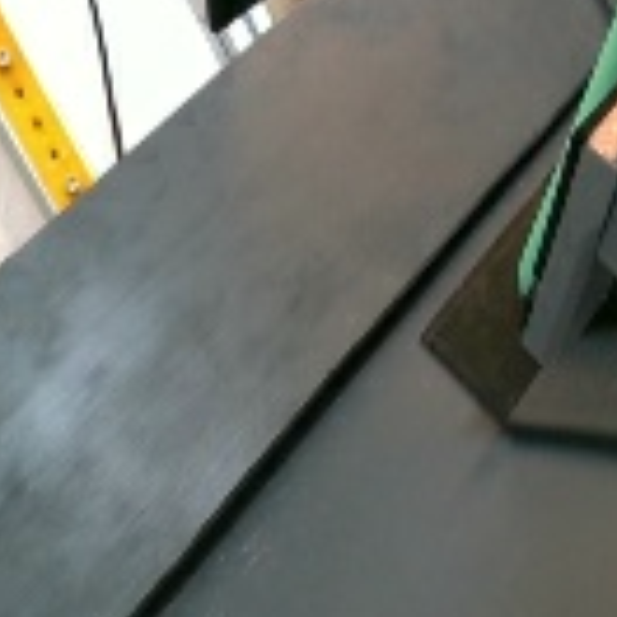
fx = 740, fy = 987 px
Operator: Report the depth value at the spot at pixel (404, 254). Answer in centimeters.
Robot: 43.0 centimeters
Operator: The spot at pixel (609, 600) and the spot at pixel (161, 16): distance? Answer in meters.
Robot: 0.518 meters
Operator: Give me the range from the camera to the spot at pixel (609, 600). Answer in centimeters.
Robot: 18.4 centimeters
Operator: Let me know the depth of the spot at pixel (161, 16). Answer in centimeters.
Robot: 60.1 centimeters
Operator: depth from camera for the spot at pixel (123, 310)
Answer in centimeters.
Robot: 42.9 centimeters
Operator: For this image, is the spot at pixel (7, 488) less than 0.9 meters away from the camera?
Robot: yes
